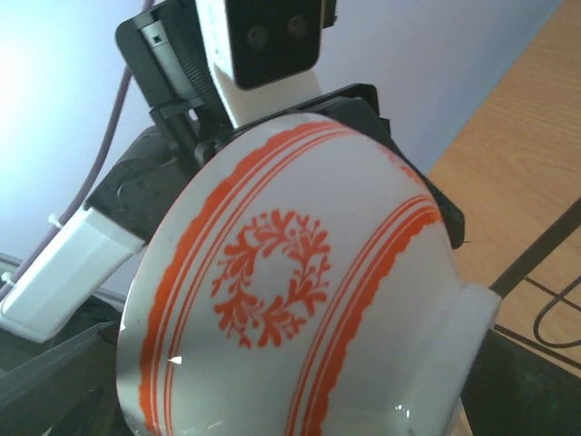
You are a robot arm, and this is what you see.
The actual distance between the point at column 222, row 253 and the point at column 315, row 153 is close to 2.9 centimetres.
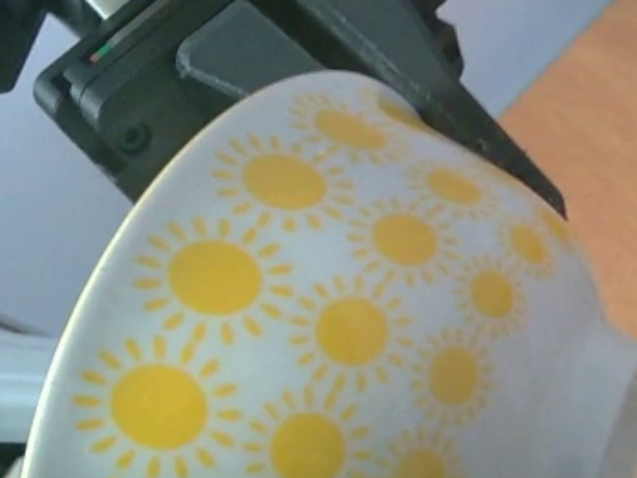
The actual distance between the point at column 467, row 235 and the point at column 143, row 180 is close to 9.9 centimetres.
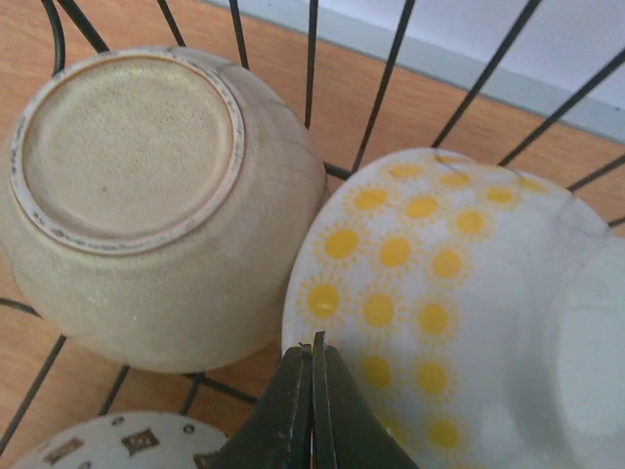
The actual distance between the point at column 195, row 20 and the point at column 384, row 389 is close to 21.4 centimetres.
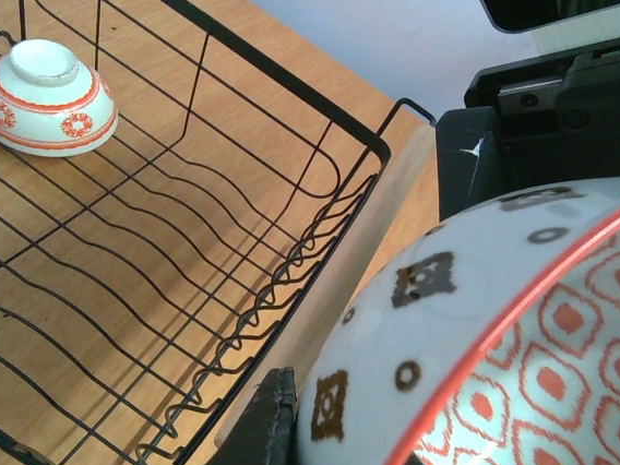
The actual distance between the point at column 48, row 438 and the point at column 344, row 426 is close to 30.1 centimetres.
